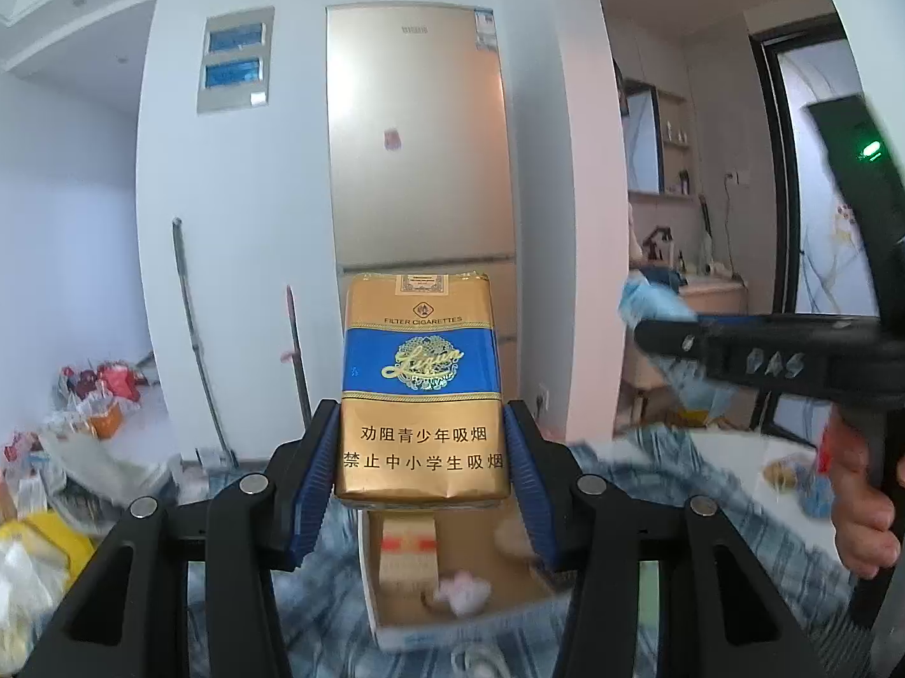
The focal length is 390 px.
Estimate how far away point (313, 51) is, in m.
1.358
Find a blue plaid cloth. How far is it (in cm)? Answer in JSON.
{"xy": [311, 623], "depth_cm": 24.4}
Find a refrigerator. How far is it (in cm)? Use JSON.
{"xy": [417, 128], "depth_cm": 101.9}
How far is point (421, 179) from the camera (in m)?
1.049
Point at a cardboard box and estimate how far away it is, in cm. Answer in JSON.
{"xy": [385, 612], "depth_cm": 27.7}
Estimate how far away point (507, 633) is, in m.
0.246
